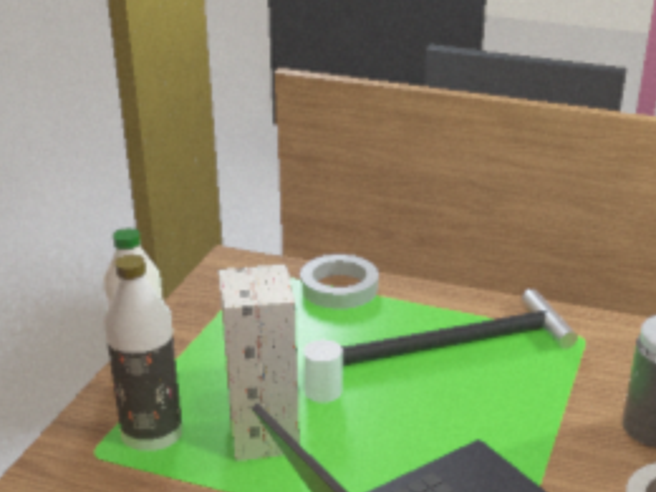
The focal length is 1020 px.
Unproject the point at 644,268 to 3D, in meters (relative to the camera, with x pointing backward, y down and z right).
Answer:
(-1.623, 0.037, 0.513)

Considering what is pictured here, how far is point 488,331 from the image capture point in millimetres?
1290

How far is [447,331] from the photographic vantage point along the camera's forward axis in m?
1.28

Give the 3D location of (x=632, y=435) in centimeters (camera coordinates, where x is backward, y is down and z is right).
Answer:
(-111.8, 21.4, 34.3)

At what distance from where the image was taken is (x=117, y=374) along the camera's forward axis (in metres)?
1.08

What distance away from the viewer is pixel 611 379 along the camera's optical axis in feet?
4.03

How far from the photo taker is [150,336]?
1.05 m

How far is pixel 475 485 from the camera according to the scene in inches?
41.04

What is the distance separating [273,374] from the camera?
1055 mm

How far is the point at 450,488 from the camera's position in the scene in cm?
103.8
